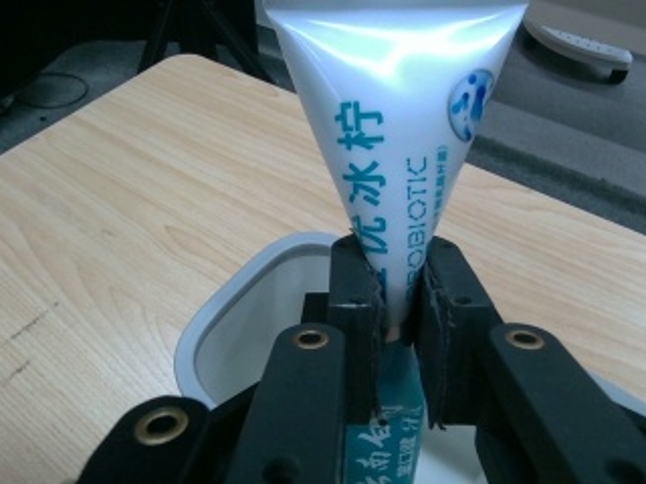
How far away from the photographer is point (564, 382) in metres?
0.060

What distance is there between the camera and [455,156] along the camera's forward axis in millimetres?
73

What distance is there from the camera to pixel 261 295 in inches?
6.60

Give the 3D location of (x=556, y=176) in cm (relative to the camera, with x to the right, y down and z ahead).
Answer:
(66.4, -18.7, 120.1)

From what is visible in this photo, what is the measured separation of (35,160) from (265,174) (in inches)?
7.07

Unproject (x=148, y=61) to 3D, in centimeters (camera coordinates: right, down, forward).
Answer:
(-49.7, -51.7, 128.3)

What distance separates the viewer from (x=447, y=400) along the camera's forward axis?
79mm

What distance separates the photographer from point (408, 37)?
6.3 centimetres

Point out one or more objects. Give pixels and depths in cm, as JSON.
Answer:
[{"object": "white cup", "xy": [219, 303], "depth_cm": 14.6}, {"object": "white toothpaste tube", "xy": [390, 122], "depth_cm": 6.7}]

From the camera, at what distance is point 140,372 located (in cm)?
24.7

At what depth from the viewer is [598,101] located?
1.416 meters

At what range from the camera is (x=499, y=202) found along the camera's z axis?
32.9cm

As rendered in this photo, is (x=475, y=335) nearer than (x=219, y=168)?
Yes

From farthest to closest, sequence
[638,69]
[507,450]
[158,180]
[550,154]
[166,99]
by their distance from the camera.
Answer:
[638,69] > [550,154] > [166,99] > [158,180] > [507,450]

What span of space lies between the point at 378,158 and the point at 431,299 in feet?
0.099

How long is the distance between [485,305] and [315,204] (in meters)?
0.256

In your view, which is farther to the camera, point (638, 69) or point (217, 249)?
point (638, 69)

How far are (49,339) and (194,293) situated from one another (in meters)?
0.083
